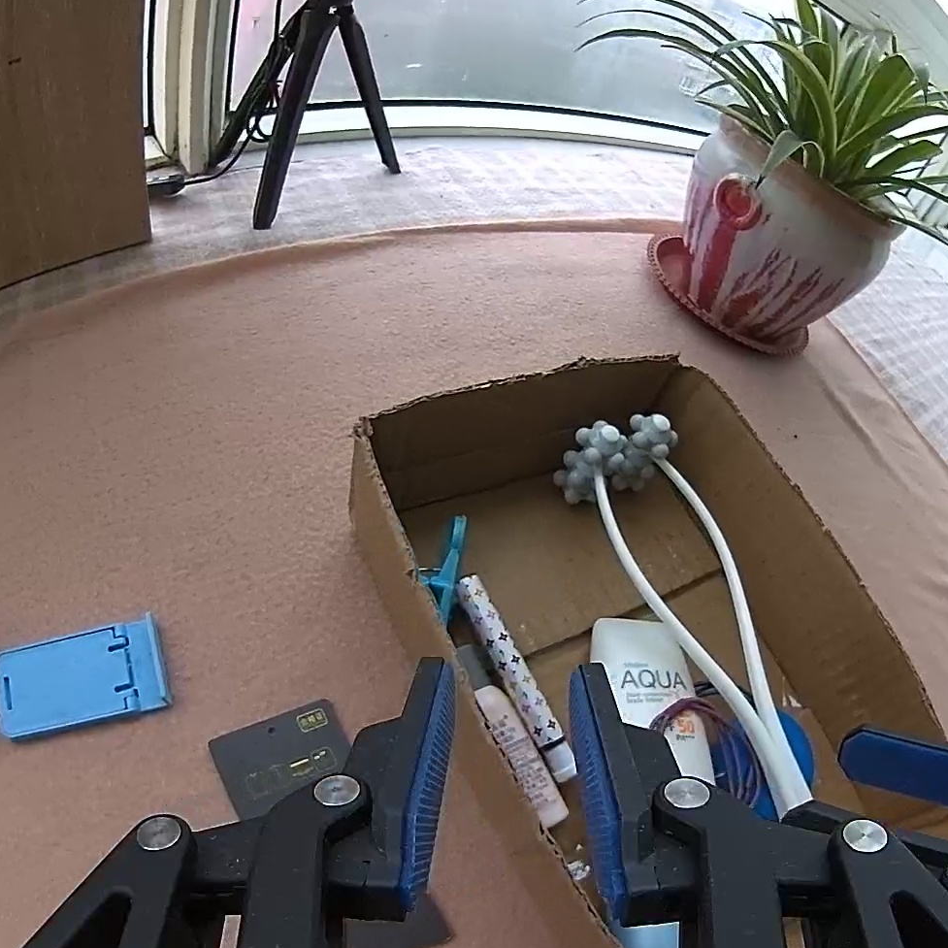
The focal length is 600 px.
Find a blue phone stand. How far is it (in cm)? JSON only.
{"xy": [82, 678], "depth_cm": 17.3}
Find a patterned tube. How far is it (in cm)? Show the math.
Position in the image: (514, 683)
Endpoints: (462, 577), (570, 778)
Apparent size = √((570 - 462)² + (778 - 577)²) = 228 px
Physical size ≈ 8.2 cm
Depth = focal length × physical size / apparent size = 600 × 8.2 / 228 = 21.6 cm
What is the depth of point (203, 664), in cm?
19.9
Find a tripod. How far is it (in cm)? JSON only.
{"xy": [297, 87], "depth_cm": 29.7}
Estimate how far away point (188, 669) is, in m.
0.20
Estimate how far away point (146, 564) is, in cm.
21.2
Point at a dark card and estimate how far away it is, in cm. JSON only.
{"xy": [286, 756], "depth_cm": 19.1}
